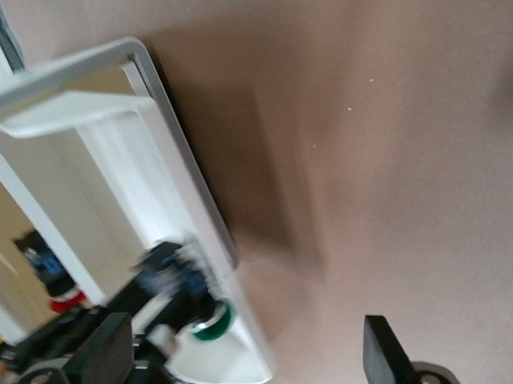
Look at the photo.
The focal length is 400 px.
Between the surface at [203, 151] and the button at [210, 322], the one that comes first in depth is the button at [210, 322].
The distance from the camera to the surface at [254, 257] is 44.8 cm.
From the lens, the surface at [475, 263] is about 22.4 cm away.
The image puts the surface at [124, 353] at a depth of 14.5 cm.
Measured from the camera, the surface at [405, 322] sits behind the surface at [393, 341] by 17.7 cm.
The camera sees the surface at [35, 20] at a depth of 56.1 cm.
